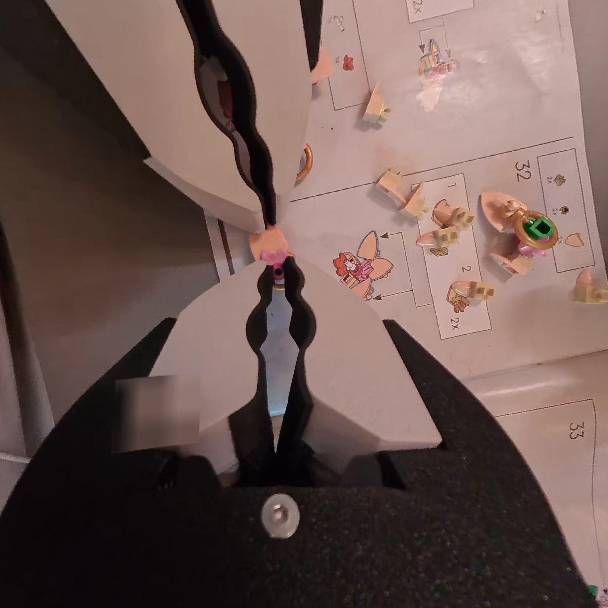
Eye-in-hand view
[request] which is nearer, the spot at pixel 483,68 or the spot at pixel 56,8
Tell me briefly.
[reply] Going with the spot at pixel 56,8.
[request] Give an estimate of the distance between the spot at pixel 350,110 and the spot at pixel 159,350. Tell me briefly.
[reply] Close to 0.133 m.
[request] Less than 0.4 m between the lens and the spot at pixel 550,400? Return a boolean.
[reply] true
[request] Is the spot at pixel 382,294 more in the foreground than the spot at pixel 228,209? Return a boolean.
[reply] false
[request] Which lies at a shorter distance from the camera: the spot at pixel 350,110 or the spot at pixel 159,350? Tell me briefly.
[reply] Closer: the spot at pixel 159,350
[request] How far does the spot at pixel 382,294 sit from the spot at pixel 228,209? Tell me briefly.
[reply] They're about 0.083 m apart.
